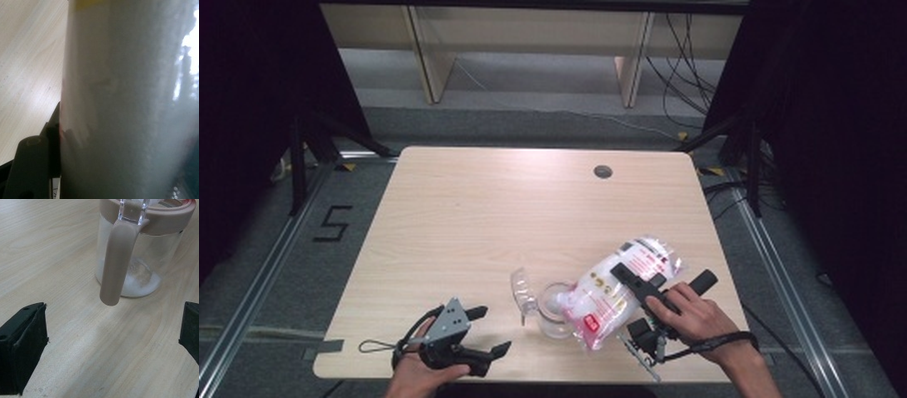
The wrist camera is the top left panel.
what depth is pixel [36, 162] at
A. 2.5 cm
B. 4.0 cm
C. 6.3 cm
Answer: C
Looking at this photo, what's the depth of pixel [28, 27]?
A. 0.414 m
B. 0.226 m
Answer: B
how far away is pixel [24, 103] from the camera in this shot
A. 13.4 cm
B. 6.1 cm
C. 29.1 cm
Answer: C
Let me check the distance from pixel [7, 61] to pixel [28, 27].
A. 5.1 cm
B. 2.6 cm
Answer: A
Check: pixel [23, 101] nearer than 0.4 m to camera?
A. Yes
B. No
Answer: A
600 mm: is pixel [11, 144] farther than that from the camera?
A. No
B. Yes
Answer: A
